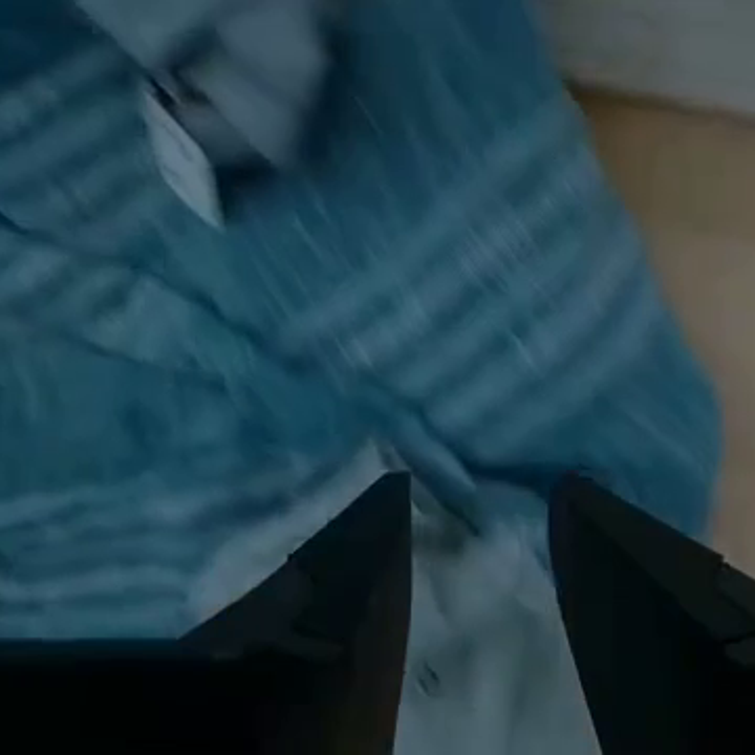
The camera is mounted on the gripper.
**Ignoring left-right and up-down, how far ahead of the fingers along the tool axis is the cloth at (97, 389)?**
13.7 centimetres

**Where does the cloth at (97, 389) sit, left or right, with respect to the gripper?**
left

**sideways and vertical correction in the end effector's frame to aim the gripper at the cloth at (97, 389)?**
12.9 centimetres left / 3.5 centimetres down

